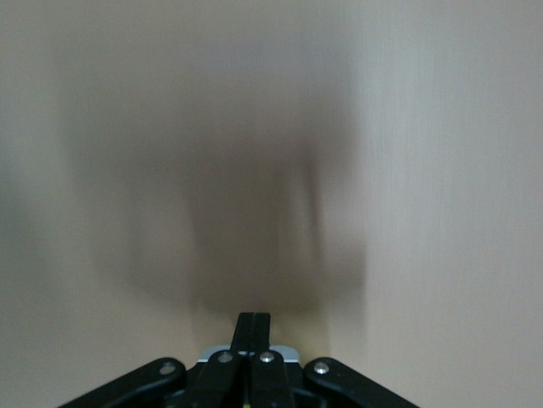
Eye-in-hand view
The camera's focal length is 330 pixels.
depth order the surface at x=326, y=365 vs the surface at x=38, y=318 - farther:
surface at x=38, y=318
